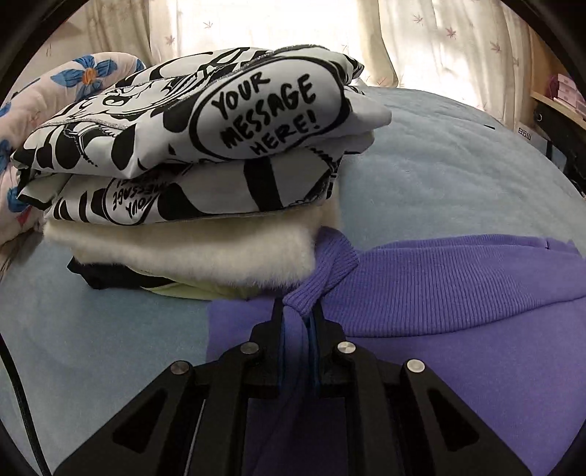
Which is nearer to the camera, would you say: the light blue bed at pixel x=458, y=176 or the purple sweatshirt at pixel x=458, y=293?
The purple sweatshirt.
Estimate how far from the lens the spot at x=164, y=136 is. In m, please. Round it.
0.06m.
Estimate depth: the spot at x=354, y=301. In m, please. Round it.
0.11m.
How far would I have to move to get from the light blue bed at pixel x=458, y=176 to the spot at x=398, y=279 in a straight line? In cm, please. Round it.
22cm.
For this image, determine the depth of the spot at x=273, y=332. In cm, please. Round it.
8cm.
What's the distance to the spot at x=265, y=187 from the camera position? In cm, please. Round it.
7cm.
